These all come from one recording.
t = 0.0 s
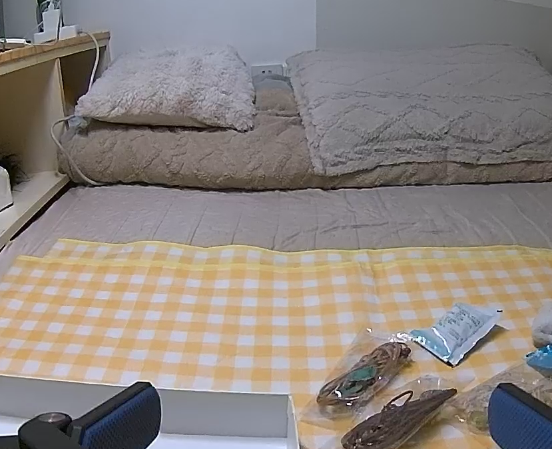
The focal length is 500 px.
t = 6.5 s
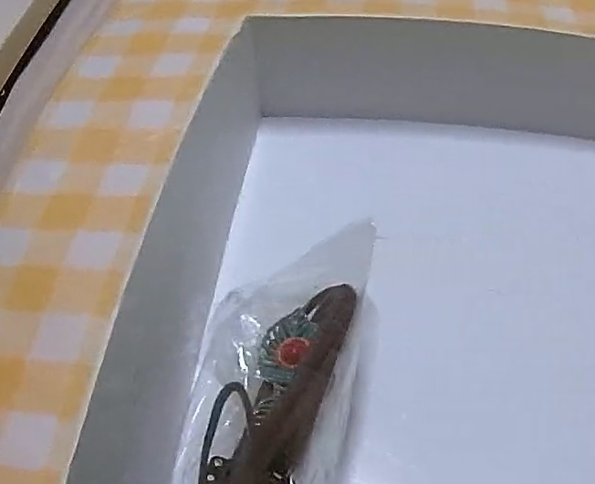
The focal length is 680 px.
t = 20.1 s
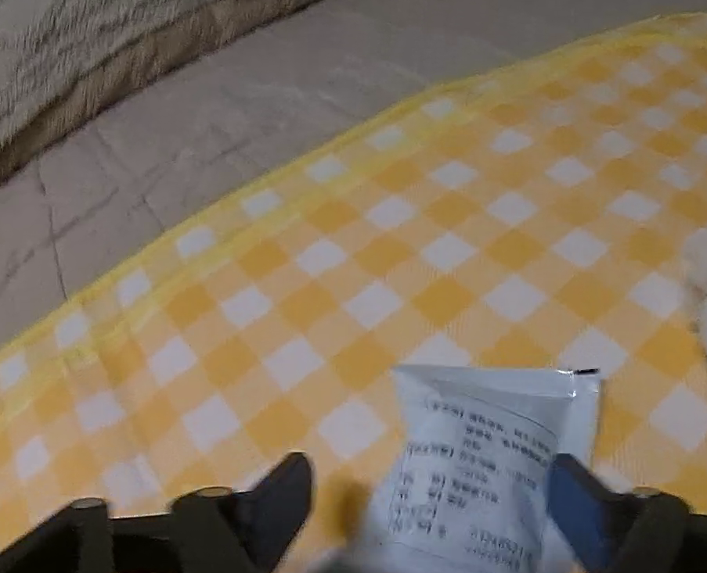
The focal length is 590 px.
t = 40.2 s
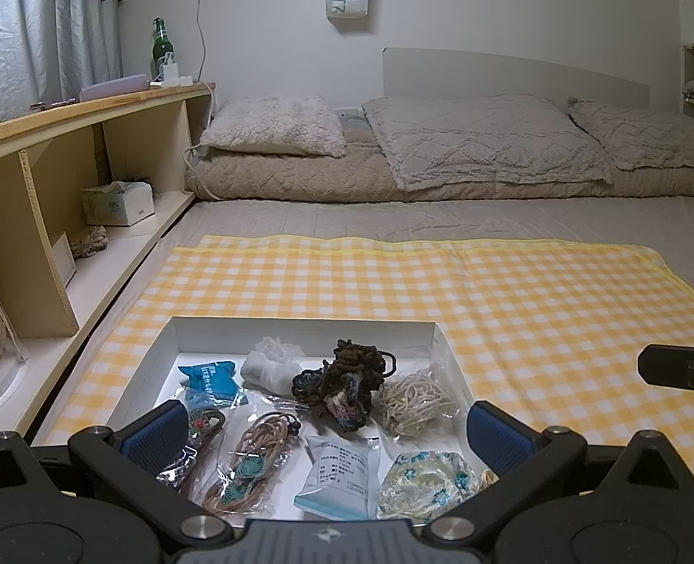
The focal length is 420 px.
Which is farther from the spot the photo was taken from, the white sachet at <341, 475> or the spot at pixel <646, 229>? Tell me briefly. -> That would be the spot at pixel <646, 229>.
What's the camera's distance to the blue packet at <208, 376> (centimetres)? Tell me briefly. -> Roughly 39.7 cm from the viewpoint.
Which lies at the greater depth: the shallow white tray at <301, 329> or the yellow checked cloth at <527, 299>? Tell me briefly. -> It's the yellow checked cloth.
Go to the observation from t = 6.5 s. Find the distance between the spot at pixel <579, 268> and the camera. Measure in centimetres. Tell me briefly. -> It's about 21.9 cm away.
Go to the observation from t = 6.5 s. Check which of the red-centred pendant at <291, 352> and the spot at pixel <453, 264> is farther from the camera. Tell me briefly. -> I think the spot at pixel <453, 264>.
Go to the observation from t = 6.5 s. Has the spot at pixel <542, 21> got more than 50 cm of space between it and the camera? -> No
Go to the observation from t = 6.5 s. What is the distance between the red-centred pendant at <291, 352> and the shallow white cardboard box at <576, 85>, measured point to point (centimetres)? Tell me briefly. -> Straight line: 16.1 cm.
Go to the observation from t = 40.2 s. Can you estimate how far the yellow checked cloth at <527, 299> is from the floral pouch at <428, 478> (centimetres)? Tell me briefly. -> ~40.5 cm
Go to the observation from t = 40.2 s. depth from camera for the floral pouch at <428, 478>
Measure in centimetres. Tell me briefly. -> 27.2 cm, roughly.
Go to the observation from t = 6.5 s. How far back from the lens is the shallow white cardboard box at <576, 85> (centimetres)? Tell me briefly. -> Around 24.8 cm.
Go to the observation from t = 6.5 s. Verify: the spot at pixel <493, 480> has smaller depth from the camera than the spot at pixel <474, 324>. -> Yes
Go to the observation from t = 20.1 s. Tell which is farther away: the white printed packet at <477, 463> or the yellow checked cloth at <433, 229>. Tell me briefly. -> The yellow checked cloth is further away.
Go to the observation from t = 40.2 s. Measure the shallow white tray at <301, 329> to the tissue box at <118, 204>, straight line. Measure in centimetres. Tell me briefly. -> The distance is about 57.2 cm.
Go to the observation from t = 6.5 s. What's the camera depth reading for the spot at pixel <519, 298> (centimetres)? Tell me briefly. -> About 21.2 cm from the camera.
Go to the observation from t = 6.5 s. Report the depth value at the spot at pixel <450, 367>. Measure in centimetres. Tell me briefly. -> Estimated at 19.7 cm.
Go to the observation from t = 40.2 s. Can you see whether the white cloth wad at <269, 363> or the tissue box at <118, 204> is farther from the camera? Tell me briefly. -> The tissue box, by depth.
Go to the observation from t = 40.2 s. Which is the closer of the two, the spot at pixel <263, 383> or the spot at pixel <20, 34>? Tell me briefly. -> I'd say the spot at pixel <263, 383>.
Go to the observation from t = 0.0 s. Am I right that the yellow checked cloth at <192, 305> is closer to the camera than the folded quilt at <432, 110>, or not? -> Yes
